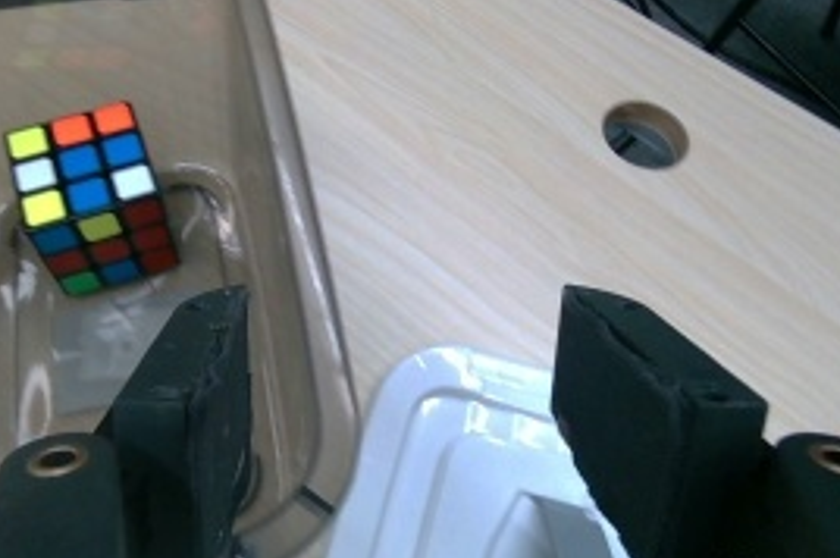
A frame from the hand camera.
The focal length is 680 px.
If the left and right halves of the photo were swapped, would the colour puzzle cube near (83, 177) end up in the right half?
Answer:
Yes.
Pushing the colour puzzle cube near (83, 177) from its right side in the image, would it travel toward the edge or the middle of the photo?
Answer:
The edge.
